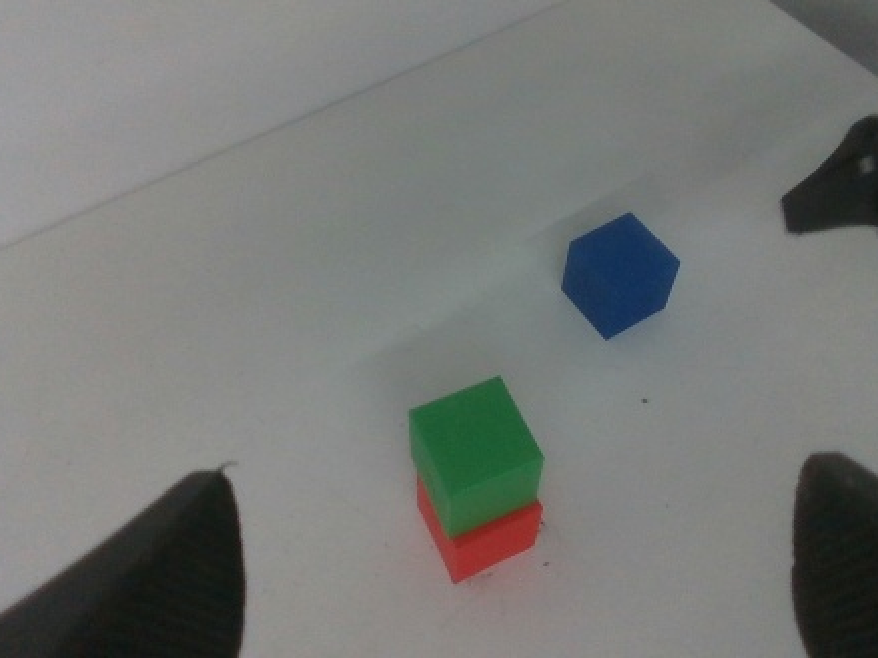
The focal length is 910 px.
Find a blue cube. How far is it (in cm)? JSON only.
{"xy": [622, 267], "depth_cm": 55.6}
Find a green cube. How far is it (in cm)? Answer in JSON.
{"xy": [476, 454], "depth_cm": 41.8}
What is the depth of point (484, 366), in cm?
57.3
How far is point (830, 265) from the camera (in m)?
0.619
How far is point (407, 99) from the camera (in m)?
0.714
